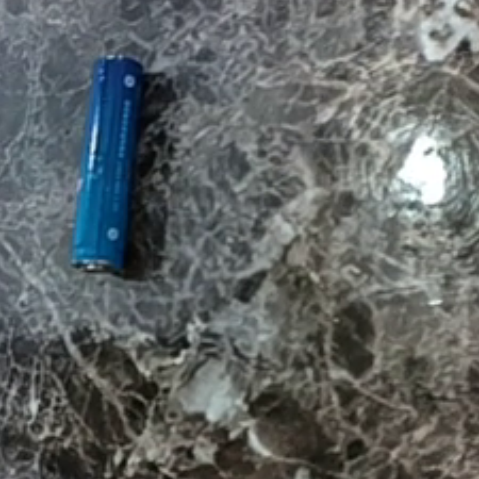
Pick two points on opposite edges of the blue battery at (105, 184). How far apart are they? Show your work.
True size ≈ 4.3 cm
Opposite edges: (96, 271), (120, 57)
Size in the image = sqrt((120 - 96)^2 + (271 - 57)^2) = 215 px
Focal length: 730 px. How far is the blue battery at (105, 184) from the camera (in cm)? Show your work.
Depth = focal length * true size / size in the image = 730 * 4.3 / 215 = 14.6 cm
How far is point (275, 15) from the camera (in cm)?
12.3
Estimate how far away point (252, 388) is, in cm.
11.7
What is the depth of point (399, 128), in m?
0.105
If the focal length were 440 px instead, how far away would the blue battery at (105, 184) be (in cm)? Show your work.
Depth = focal length * true size / size in the image = 440 * 4.3 / 215 = 8.8 cm
